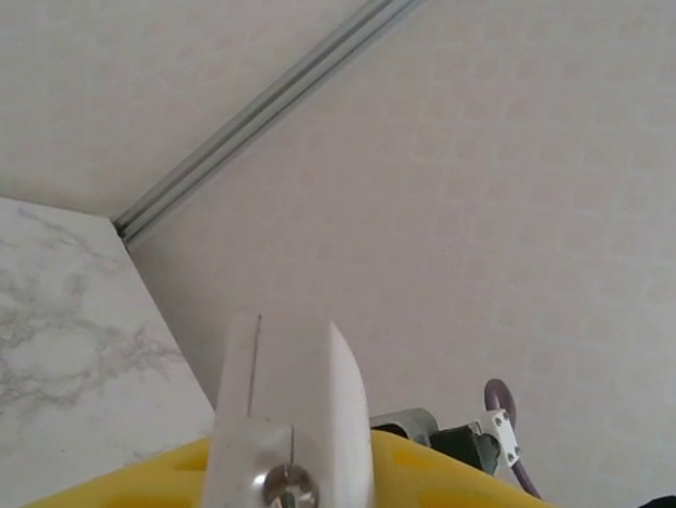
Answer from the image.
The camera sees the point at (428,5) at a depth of 78.7 centimeters.
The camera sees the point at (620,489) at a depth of 66.3 centimeters.
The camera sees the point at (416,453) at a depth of 8.2 centimeters.
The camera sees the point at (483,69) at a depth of 75.7 centimeters.
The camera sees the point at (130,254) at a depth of 87.8 centimeters.
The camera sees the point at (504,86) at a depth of 74.7 centimeters.
